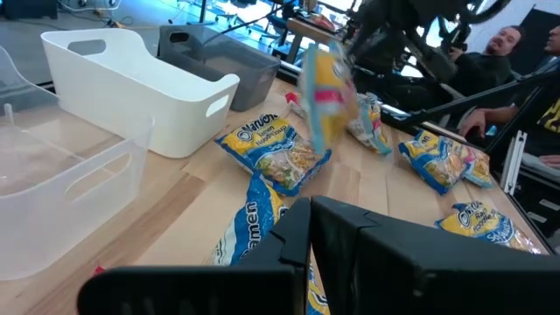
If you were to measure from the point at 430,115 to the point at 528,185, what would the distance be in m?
0.31

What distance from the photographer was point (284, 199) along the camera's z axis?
342mm

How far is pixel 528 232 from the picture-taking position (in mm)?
487

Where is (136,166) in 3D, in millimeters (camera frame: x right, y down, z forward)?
(-129, 5, 251)

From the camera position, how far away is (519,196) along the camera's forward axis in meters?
0.73

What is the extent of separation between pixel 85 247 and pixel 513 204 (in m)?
0.72

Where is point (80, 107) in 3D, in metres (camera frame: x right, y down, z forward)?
(-0.242, -0.064, 0.334)

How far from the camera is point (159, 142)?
1.062 ft

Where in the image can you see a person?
(502, 48)

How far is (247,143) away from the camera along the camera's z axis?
35.7 cm

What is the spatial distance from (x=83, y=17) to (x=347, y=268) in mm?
4071

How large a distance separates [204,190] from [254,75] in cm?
24.5

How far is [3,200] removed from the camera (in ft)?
0.47

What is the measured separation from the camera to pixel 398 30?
12.96 inches

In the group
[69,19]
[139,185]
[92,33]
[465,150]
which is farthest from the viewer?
[69,19]

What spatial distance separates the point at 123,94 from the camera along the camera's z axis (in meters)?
0.30

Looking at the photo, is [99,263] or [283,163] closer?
[99,263]

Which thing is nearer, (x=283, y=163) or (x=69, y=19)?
(x=283, y=163)
